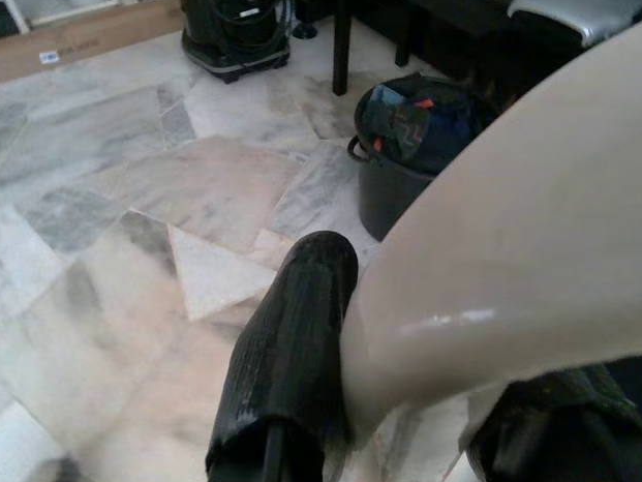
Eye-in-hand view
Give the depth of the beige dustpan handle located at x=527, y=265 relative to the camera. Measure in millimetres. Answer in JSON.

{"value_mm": 61}

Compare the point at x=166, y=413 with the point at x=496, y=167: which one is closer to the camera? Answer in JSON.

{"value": "point at x=496, y=167"}

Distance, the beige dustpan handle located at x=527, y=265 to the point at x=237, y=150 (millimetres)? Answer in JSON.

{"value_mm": 1097}

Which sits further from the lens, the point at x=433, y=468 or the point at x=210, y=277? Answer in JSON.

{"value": "point at x=210, y=277"}

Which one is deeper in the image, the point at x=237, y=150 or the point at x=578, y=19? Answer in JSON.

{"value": "point at x=237, y=150"}

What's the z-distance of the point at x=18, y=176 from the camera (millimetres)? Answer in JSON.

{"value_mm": 1051}

